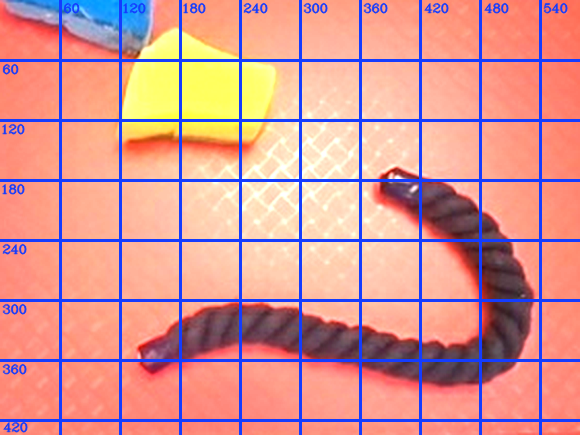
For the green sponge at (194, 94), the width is 3.8 centimeters.
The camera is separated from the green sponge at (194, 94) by 25.8 centimeters.
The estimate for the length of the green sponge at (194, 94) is 5.6 centimeters.
